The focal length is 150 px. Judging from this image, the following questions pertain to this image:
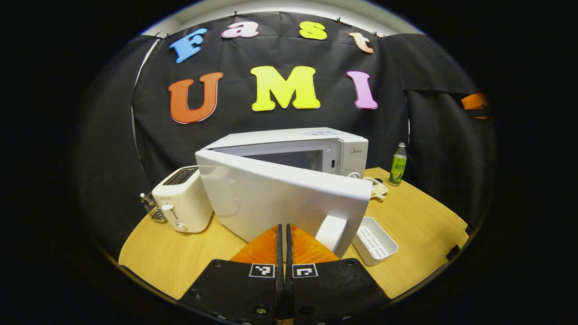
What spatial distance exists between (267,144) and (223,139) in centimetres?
16.1

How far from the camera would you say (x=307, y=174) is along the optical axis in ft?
0.472

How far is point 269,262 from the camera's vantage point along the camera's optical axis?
0.244 feet

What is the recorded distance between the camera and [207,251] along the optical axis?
0.244 meters

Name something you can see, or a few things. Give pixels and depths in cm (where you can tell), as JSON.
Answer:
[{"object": "white rectangular plastic tray", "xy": [375, 235], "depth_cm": 26.4}, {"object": "small wire basket", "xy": [153, 212]}, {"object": "white two-slot toaster", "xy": [183, 199], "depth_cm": 25.5}, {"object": "white box-shaped microwave oven", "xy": [293, 149], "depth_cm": 30.2}, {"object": "light wooden table", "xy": [420, 225]}]

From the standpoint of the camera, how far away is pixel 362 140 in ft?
0.970

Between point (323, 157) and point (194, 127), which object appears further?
point (194, 127)

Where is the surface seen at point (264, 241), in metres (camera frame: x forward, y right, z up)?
(0.105, -0.020, -0.074)

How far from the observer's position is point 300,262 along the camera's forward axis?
0.242ft

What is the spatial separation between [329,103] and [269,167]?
2.204 ft

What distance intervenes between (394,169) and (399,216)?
23.4 centimetres

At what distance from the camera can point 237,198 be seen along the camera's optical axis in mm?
206

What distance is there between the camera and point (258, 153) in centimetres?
29.1

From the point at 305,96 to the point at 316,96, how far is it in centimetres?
6.1

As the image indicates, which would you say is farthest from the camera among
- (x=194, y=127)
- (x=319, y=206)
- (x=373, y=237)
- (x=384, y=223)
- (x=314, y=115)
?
(x=314, y=115)

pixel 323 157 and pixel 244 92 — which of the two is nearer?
pixel 323 157

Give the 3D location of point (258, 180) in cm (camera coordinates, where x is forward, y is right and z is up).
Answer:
(16.3, -3.5, -2.1)

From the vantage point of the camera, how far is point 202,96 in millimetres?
523
